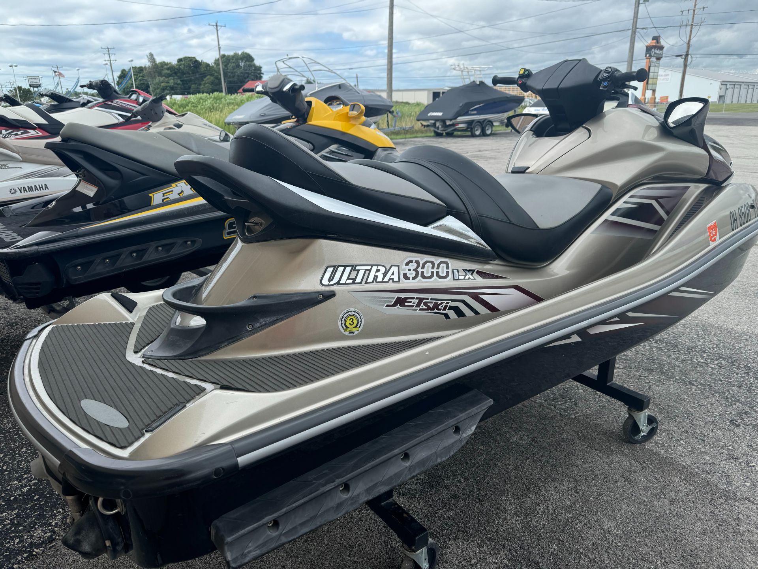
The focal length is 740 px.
Which one is closer to the lens, the black mirror housing at 689,123 or the yellow jet ski at 327,123, in this image?
Answer:
The black mirror housing
Which one is closer to the lens, the surface at 193,445 or the black and gray seat at 438,191, in this image?
Answer:
The surface at 193,445
Which one is closer to the lens, the surface at 225,316 or the surface at 131,461, in this image?
Answer:
The surface at 131,461
Tell me the distance from the viewpoint to the black traction mat at 285,365. Answer in metres.
Answer:
1.99 metres
